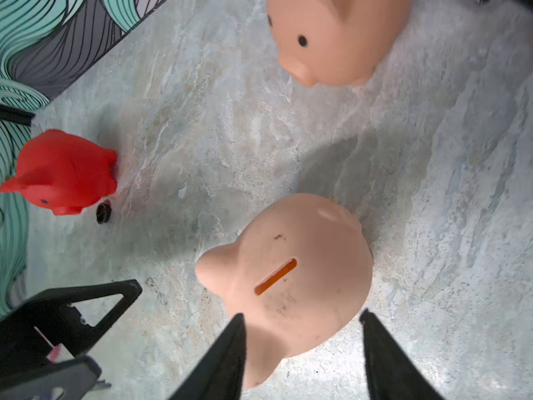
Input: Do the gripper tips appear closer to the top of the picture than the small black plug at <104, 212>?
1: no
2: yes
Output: 1
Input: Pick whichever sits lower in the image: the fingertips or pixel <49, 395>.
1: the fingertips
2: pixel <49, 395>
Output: 2
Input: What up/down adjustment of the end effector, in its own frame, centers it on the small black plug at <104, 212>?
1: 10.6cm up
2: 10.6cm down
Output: 2
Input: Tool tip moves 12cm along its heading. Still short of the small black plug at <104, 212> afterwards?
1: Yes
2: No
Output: 1
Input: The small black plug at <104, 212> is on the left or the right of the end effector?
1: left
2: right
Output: 1
